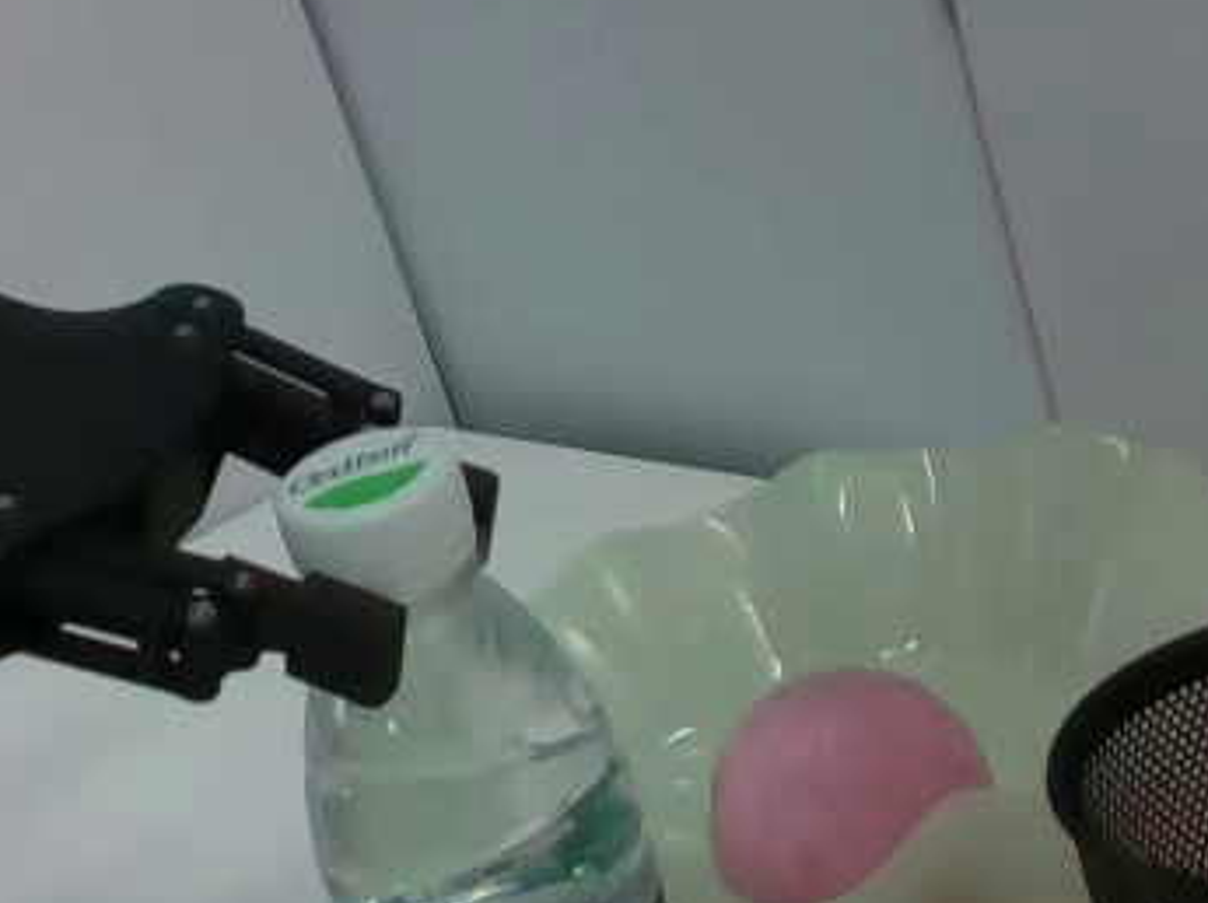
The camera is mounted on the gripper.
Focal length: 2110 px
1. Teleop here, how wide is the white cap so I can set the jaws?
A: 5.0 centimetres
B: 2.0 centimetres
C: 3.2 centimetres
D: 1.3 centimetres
C: 3.2 centimetres
